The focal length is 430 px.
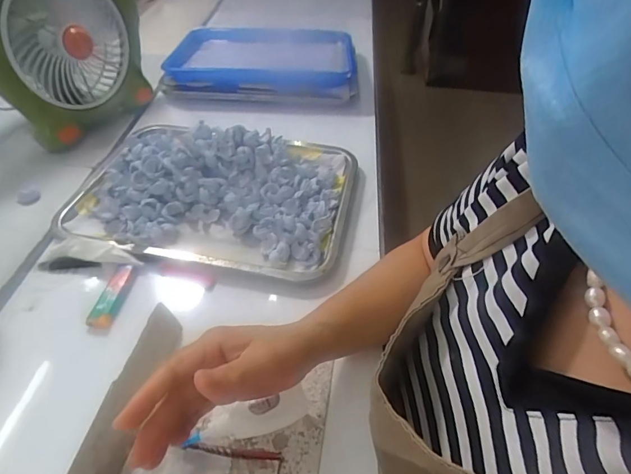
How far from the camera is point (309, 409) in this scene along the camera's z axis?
1.203ft

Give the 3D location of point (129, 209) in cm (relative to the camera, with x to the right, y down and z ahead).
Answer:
(-22.9, -3.4, 52.6)

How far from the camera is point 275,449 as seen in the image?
35.0 cm

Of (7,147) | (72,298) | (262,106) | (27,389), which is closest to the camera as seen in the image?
(27,389)

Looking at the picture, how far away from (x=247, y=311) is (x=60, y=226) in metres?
0.255

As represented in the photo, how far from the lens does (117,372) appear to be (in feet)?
1.524

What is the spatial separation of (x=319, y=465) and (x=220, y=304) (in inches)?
7.99

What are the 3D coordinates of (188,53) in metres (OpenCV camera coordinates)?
(-0.238, -0.346, 0.804)

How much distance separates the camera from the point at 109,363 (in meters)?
0.465

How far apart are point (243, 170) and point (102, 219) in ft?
0.609

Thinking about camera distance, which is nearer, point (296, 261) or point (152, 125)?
point (296, 261)

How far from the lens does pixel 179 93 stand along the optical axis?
74.1 centimetres

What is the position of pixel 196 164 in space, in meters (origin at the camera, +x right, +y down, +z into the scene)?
(-0.157, -0.096, 0.565)

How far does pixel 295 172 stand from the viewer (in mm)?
586

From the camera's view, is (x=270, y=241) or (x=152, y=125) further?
(x=152, y=125)

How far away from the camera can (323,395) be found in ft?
1.223

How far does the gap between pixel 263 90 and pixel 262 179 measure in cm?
25.6

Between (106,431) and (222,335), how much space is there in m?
0.117

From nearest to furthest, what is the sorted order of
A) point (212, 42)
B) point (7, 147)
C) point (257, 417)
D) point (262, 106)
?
point (257, 417), point (7, 147), point (262, 106), point (212, 42)

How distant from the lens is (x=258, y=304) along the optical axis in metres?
0.473

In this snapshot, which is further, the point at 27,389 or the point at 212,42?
the point at 212,42

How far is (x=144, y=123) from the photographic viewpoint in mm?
687

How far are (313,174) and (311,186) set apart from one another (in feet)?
0.129
